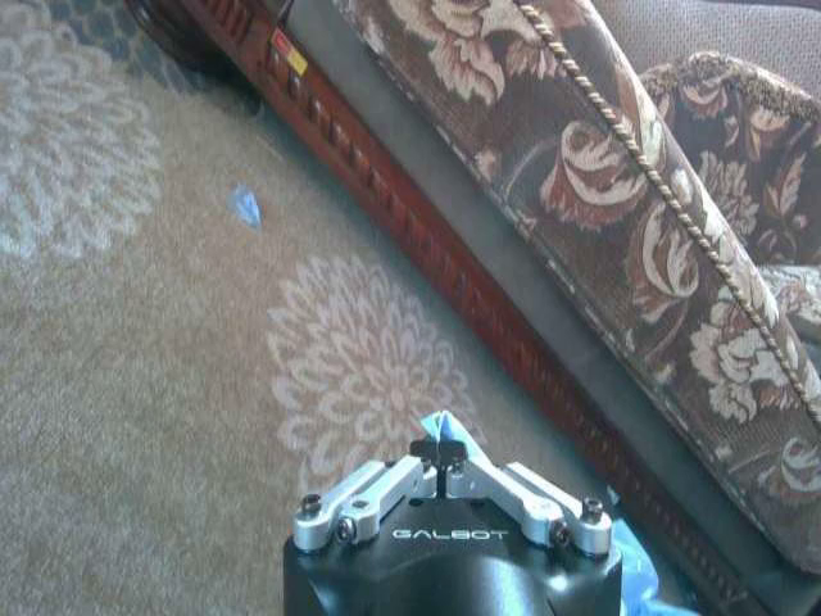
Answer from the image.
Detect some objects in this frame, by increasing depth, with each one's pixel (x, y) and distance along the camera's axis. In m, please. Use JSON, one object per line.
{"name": "brown floral cushion", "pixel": [540, 102], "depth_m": 0.538}
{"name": "brown floral sofa", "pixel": [643, 256], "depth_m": 0.607}
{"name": "blue plastic scrap", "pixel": [243, 202], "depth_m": 0.626}
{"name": "brown floral cushion", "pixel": [751, 135], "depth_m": 1.130}

